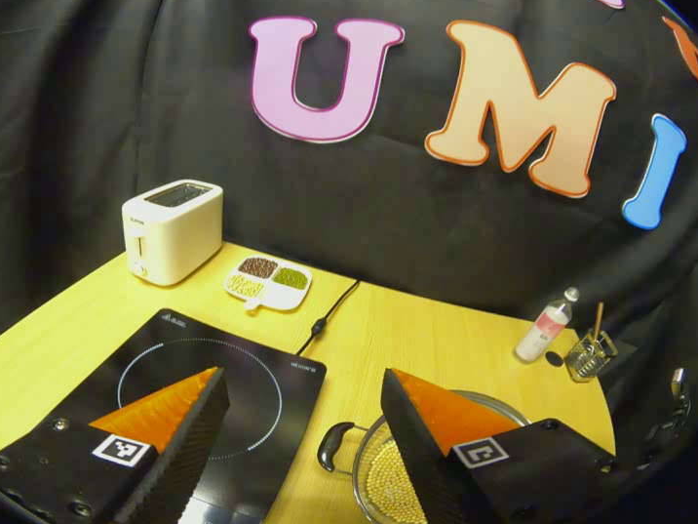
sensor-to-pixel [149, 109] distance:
21.3 inches
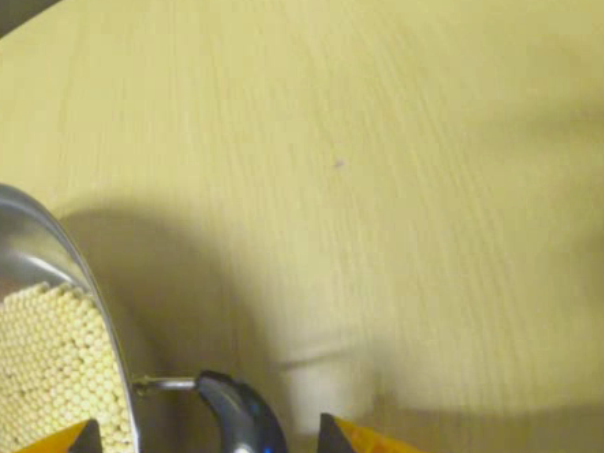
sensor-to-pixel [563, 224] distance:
6.4 inches
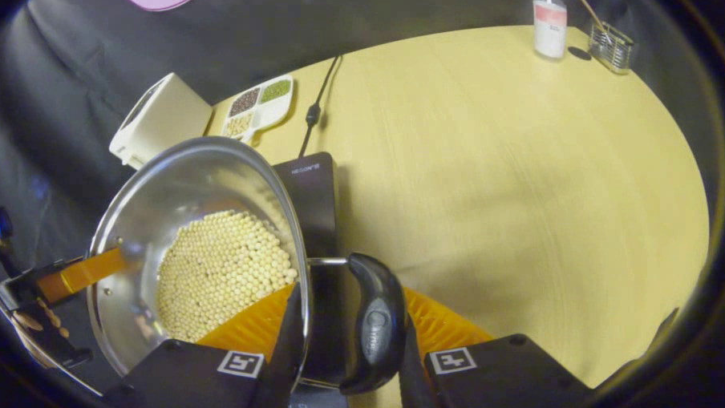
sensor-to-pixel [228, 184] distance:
8.2 inches
